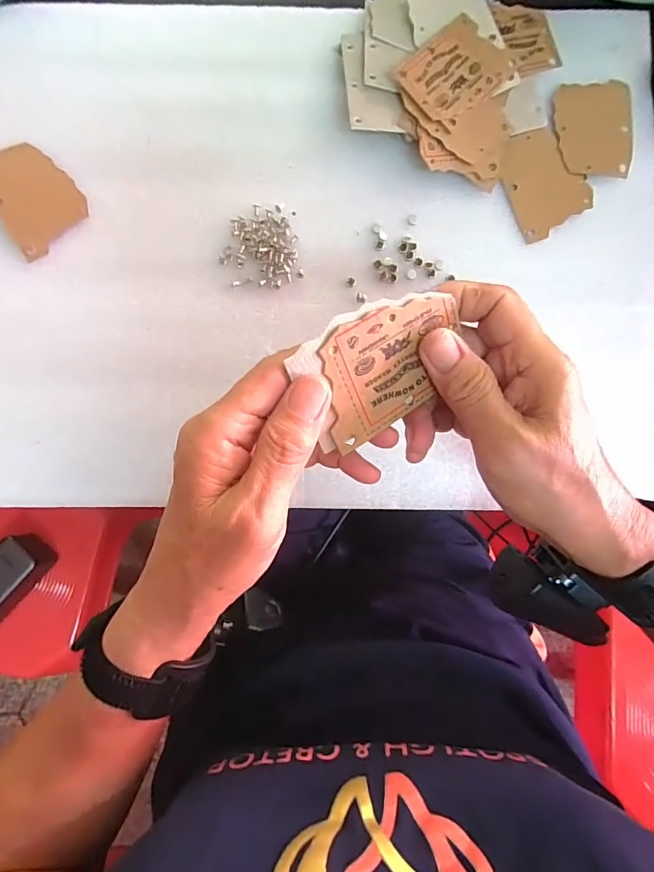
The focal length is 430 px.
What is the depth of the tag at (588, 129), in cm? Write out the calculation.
Opposite edges: (592, 83), (592, 176)
True size ≈ 6.8 cm
Apparent size = 176 - 83 = 93 px
Distance = focal length * true size / apparent size = 430 * 6.8 / 93 = 31.4 cm
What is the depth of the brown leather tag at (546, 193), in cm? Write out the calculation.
Opposite edges: (508, 139), (564, 223)
True size ≈ 7.2 cm
Apparent size = sqrt((564 - 508)^2 + (223 - 139)^2) = 101 px
Distance = focal length * true size / apparent size = 430 * 7.2 / 101 = 30.7 cm
